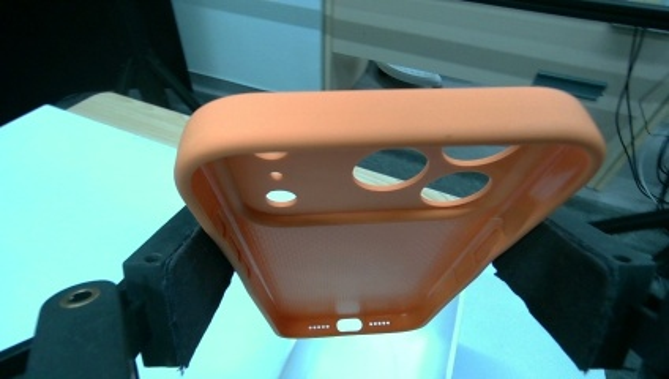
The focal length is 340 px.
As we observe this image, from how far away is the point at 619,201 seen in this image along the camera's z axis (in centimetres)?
129.9

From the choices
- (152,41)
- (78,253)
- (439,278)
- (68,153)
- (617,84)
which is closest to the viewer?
(439,278)

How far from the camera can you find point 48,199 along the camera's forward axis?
41.1 centimetres

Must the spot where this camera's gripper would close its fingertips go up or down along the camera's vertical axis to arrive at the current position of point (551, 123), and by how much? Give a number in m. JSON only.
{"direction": "up", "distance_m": 0.017}

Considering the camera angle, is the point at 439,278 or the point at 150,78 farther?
the point at 150,78

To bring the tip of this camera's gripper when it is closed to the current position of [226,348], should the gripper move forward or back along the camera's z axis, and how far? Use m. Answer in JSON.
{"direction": "forward", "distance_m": 0.184}

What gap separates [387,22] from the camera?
126.4 cm

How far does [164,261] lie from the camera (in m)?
0.065

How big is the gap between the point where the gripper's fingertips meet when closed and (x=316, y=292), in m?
0.048

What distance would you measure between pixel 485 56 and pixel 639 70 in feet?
1.472

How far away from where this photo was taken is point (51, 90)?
1.132 metres

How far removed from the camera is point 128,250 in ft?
1.197

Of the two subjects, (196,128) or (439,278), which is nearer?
(196,128)

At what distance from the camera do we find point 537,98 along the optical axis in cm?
5.5

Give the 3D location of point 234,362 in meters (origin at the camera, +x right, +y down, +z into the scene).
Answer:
(-0.084, 0.147, 0.289)

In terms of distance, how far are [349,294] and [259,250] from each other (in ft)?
0.217

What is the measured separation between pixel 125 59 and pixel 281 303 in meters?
1.569

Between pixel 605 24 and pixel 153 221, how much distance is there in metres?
1.306

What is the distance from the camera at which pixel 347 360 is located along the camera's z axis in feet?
0.949

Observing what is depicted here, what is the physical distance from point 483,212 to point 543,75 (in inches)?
52.91

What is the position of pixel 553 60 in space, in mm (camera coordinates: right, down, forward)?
(727, -425, 1129)

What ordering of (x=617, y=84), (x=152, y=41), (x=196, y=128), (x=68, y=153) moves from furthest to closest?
(x=152, y=41) > (x=617, y=84) > (x=68, y=153) > (x=196, y=128)

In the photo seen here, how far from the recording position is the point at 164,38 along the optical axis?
143.4 centimetres

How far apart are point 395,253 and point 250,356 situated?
250 millimetres

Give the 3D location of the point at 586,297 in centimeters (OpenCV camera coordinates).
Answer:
(5.1, 2.2, 6.8)

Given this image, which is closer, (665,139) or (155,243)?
(155,243)

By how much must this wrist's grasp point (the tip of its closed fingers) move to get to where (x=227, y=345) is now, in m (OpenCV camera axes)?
(-0.102, 0.130, 0.186)
